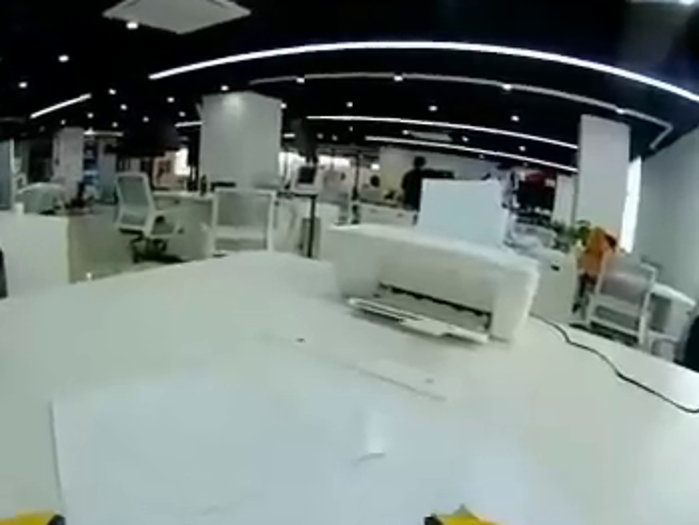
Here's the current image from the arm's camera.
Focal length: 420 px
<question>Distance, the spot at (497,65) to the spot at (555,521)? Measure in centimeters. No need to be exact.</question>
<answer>527</answer>
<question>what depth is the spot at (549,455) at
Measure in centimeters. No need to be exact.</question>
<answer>40</answer>
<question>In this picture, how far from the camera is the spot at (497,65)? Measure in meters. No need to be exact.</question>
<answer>4.54</answer>
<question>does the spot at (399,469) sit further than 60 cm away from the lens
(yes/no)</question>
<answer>no</answer>
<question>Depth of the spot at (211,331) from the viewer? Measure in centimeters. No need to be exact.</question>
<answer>64</answer>
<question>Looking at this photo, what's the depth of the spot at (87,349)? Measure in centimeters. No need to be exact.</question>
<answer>50</answer>
